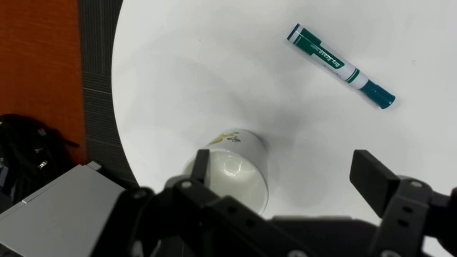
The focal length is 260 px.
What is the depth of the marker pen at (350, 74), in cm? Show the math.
True size ≈ 13.1 cm
Edges: (292, 31), (390, 104)
Apparent size = √((390 - 292)² + (104 - 31)²) = 122 px
Depth = focal length · true size / apparent size = 260 · 13.1 / 122 = 27.9 cm
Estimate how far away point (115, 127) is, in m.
1.193
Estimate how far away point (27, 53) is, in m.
1.158
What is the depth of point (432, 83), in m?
0.278
